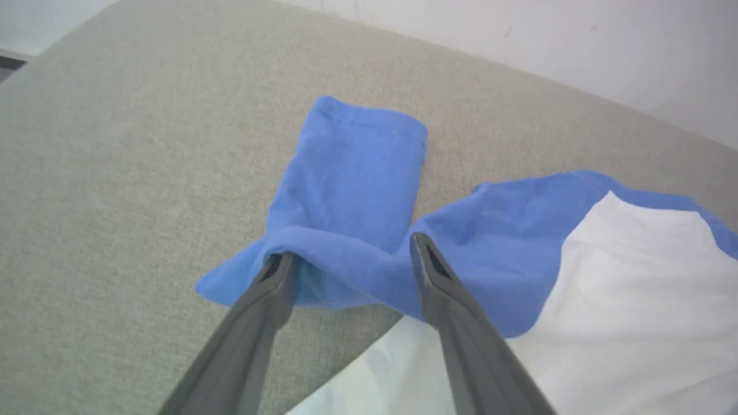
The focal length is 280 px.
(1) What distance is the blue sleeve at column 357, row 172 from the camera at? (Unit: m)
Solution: 0.220
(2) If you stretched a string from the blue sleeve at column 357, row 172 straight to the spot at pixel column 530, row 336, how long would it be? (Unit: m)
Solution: 0.163
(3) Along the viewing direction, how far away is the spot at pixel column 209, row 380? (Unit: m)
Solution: 0.055
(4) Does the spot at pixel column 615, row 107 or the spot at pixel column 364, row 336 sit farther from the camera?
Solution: spot at pixel column 615, row 107
